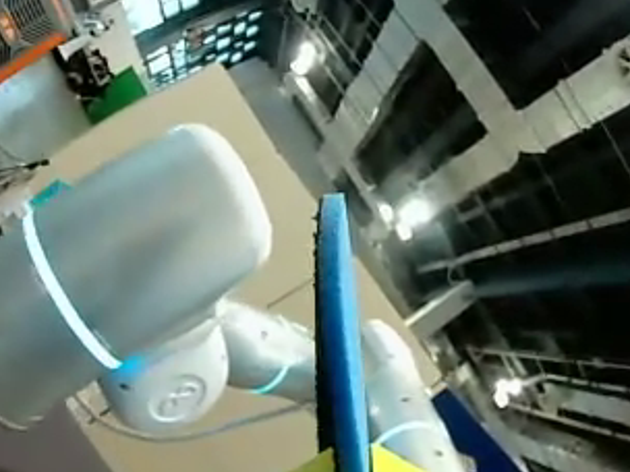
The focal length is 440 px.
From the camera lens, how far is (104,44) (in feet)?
22.18

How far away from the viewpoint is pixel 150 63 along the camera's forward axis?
8114 mm

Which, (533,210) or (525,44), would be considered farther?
(533,210)

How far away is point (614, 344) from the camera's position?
4.99m

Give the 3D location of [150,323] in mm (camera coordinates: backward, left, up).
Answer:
(-196, 79, -40)

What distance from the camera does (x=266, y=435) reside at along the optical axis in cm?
197.0

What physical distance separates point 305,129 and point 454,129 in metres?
3.98

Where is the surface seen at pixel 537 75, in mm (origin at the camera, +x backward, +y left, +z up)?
(-4461, -2558, 1970)

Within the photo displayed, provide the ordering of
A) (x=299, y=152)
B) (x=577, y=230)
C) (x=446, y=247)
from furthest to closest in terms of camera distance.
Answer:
(x=299, y=152) → (x=446, y=247) → (x=577, y=230)

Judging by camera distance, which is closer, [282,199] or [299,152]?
[282,199]

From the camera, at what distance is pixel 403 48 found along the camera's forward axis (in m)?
6.20

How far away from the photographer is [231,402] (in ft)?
6.60

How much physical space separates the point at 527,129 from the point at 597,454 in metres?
5.64

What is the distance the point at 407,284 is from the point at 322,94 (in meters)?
4.24

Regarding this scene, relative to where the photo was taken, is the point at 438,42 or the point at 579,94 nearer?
the point at 579,94

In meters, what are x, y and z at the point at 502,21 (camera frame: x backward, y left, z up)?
(-4.531, -2.181, 2.676)

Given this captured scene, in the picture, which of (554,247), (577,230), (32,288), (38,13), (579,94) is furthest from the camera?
(554,247)

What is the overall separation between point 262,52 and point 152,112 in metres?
8.12

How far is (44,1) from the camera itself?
2.19 metres

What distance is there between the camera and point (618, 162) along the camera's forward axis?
13.486 ft

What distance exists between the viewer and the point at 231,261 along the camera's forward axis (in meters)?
0.21

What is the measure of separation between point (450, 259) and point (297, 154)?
12.574ft

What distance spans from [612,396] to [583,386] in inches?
23.32
